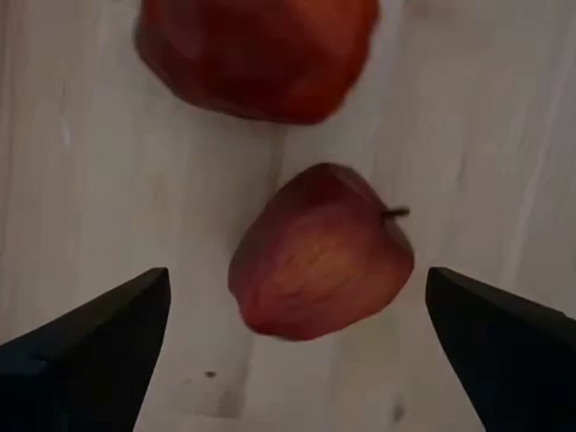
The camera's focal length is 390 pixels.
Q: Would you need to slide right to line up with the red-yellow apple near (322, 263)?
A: Yes.
